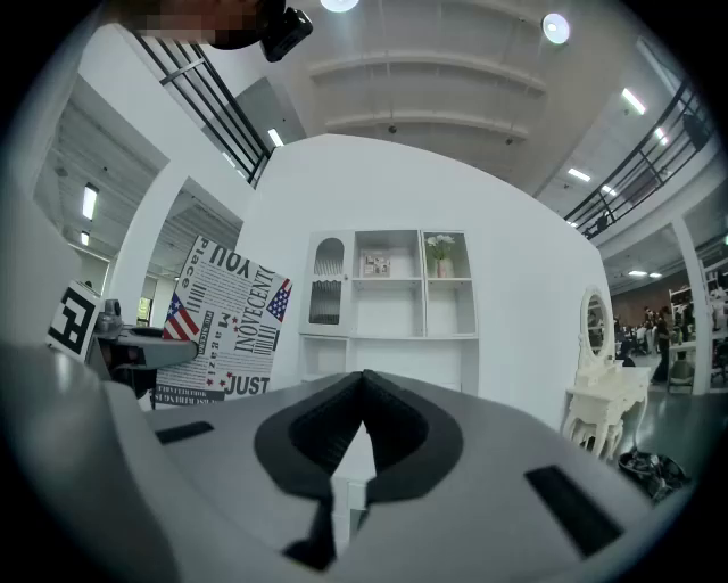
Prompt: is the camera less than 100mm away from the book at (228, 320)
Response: nope

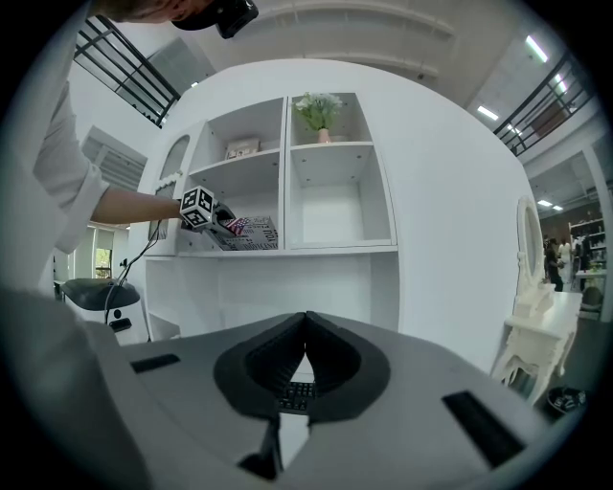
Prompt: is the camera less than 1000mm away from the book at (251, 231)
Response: yep

